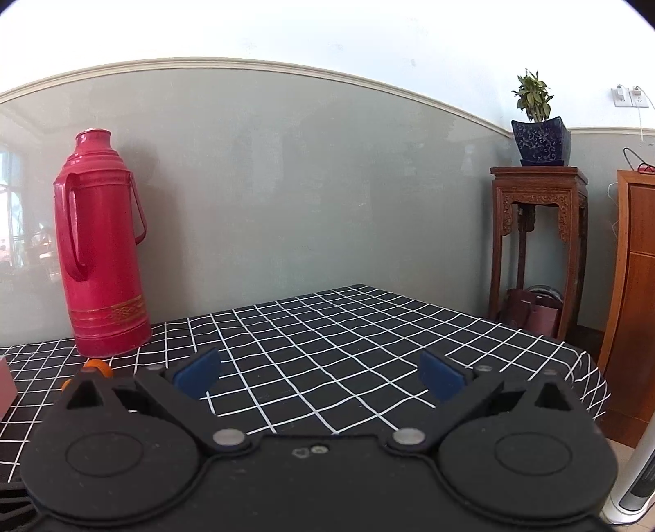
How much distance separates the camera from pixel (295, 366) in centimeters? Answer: 36.8
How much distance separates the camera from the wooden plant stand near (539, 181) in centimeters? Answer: 70.2
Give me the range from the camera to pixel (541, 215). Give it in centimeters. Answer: 99.3
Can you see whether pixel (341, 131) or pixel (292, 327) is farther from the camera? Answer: pixel (341, 131)
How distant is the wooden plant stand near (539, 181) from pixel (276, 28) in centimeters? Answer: 84.5
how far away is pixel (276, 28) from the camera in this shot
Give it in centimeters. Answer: 56.8
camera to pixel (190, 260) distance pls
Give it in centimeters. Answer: 56.5
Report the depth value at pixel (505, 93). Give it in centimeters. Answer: 107.4
